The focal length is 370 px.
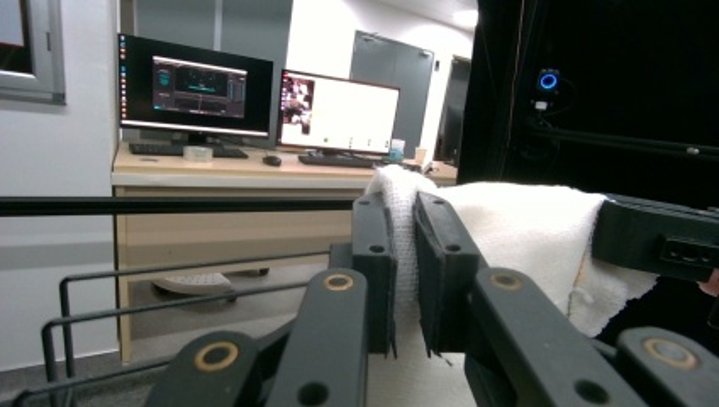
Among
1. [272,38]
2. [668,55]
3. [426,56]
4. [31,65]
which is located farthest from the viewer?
[426,56]

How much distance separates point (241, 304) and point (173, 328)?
331 millimetres

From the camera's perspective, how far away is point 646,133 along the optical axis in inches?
48.98

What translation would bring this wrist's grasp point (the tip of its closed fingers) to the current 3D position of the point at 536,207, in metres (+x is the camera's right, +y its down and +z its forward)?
(0.054, -0.005, 0.019)

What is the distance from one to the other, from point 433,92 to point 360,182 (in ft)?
14.800

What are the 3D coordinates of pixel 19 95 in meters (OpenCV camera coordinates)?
(-0.896, -0.283, 0.965)

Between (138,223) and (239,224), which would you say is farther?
(239,224)

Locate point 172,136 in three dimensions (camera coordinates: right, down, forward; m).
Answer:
(-0.826, -0.294, 1.624)

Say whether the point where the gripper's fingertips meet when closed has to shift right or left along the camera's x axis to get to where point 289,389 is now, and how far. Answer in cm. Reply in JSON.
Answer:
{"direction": "left", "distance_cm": 2.0}

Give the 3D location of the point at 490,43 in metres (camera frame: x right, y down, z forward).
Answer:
(0.504, -0.605, 1.386)

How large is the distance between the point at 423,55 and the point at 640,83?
4457 millimetres

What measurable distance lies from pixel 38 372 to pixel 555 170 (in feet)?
6.498

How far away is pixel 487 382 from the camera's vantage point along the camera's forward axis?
0.222ft

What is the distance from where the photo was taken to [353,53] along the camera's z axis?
4.790m

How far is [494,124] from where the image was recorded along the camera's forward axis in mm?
1503

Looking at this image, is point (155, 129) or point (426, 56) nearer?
point (155, 129)

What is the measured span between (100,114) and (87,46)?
0.604 feet

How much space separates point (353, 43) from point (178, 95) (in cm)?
369.1

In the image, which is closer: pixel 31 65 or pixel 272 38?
pixel 31 65

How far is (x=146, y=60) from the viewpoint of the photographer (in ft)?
4.657

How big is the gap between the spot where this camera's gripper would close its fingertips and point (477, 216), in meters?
0.026

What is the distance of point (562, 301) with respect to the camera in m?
0.143

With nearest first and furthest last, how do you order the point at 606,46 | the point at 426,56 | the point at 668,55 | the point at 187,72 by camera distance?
the point at 668,55
the point at 606,46
the point at 187,72
the point at 426,56

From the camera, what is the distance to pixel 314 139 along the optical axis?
181.9 cm

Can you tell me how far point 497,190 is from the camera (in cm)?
12.3

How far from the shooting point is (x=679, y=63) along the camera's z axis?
1.168 metres

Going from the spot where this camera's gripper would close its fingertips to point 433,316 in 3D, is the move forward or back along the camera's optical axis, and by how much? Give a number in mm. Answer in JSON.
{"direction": "back", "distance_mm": 32}
